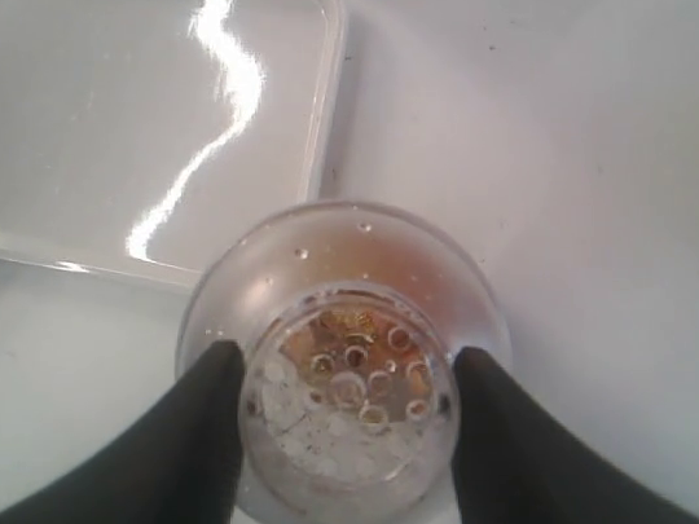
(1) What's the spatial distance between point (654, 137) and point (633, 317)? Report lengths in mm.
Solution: 86
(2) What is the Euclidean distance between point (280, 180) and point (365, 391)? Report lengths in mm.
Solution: 247
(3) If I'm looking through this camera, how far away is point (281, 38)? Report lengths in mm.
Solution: 336
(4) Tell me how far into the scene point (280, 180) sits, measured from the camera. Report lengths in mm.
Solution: 337
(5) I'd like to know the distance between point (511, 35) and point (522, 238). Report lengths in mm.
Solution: 101
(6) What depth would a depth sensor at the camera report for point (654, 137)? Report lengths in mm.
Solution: 306
